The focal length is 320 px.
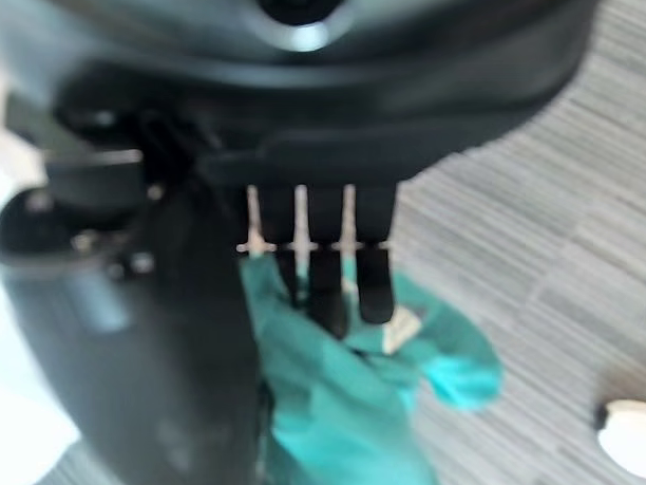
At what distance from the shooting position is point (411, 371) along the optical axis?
12.8 cm

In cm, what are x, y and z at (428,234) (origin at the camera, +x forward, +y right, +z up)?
(68.4, 22.5, 1.8)

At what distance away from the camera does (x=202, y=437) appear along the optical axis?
82 millimetres

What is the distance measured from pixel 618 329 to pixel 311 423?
715mm

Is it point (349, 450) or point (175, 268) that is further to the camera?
point (349, 450)

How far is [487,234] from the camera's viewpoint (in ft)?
2.159

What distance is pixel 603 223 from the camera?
2.022ft

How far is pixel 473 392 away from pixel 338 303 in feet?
0.244

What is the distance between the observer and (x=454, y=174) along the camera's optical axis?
0.698 m

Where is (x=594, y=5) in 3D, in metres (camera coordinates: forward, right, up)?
(0.056, 0.048, 0.042)

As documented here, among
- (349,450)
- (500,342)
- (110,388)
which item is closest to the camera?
(110,388)

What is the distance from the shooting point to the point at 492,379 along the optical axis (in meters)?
0.144

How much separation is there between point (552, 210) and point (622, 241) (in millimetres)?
130

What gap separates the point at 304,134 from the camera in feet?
0.209

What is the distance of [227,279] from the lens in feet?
0.273

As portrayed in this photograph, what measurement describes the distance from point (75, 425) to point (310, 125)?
0.090m

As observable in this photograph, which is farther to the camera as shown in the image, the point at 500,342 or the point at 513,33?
the point at 500,342

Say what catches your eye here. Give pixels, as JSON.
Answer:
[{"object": "green cloth", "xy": [343, 412]}]
